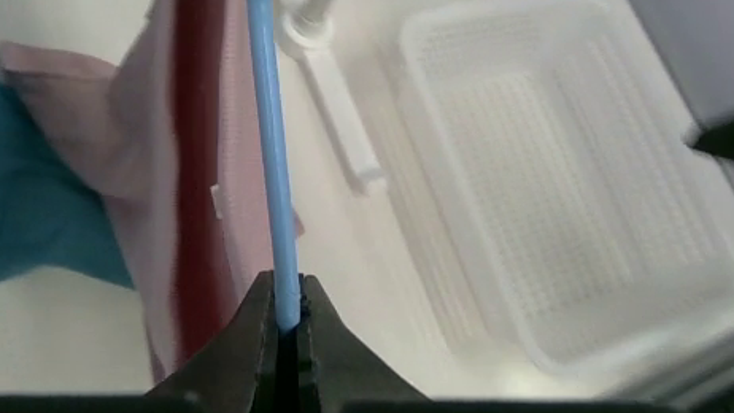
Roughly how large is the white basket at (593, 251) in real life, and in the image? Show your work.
True size ~ 36.2 cm
Edges: (495, 0), (635, 358)
Size in the image = sqrt((635 - 495)**2 + (358 - 0)**2) = 384 px
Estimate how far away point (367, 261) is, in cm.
58.7
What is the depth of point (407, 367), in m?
0.565
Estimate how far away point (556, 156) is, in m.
0.681
